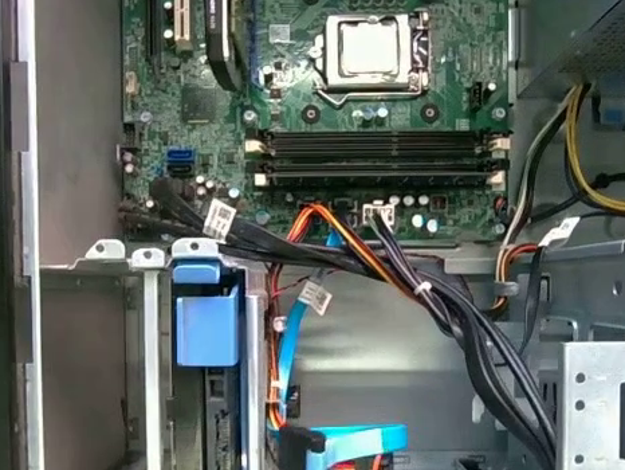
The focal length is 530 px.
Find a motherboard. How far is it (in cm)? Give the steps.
Pixel: (283, 93)
Edges: (124, 110), (508, 110)
Size in the image = 508 − 124 = 384 px
True size ≈ 24.3 cm
Distance from the camera = focal length × true size ÷ size in the image = 530 × 24.3 ÷ 384 = 33.5 cm
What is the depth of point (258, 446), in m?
0.221
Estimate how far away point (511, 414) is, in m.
0.230
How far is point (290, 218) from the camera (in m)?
0.337
